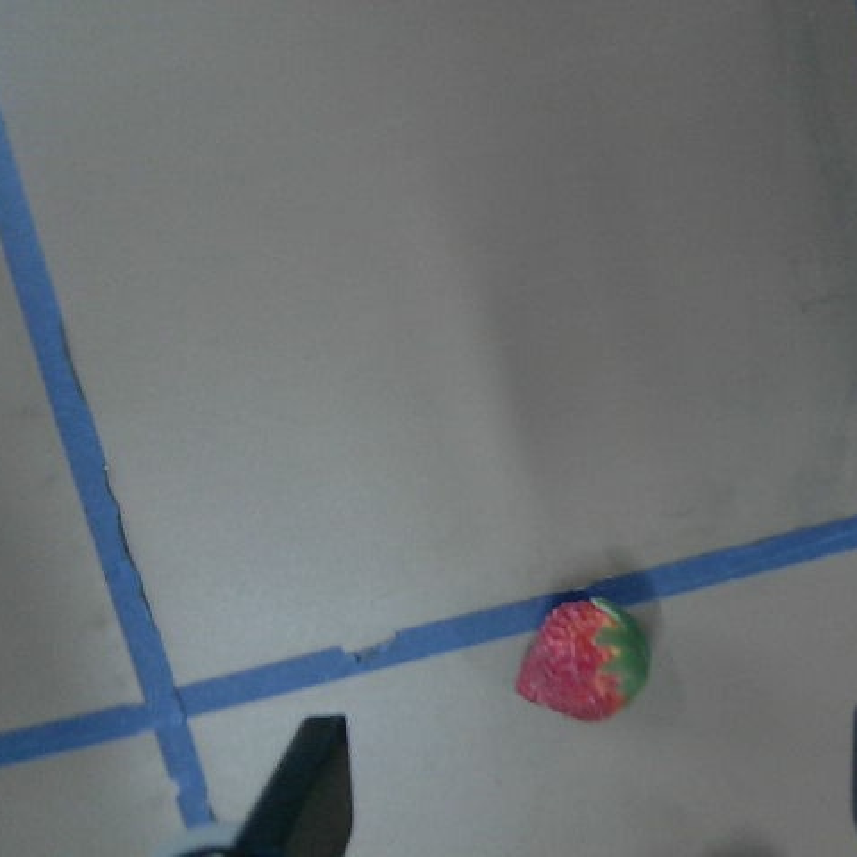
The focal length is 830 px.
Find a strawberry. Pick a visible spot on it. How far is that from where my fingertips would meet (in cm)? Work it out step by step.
Where the fingertips would meet: at (595, 729), depth ≈ 16.0 cm
Strawberry: at (584, 659), depth ≈ 21.9 cm
Ahead = object depth - fingertip depth = 21.9 - 16.0 = 5.9 cm
Right of the fingertips ≈ 0.2 cm
Down from the fingertips ≈ 0.2 cm
Distance = √(ahead² + right² + down²) = √(5.9² + 0.2² + 0.2²) = 5.9 cm
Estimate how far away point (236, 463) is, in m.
0.234
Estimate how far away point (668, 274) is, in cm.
23.3
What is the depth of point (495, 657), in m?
0.245
